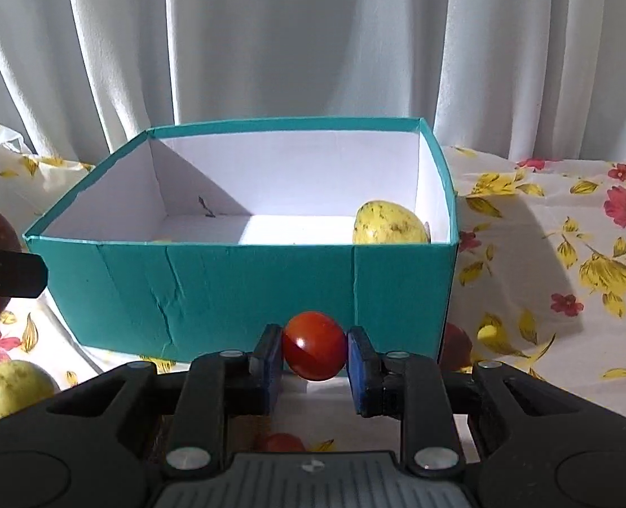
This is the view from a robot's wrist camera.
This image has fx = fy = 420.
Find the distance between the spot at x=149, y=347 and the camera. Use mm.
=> 290 mm
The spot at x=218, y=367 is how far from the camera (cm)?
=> 9.1 cm
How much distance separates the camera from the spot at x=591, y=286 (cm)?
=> 32.1 cm
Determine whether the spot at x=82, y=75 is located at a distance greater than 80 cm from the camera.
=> no
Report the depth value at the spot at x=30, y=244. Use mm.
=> 250 mm
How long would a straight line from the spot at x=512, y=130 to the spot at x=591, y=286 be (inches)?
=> 11.2 in
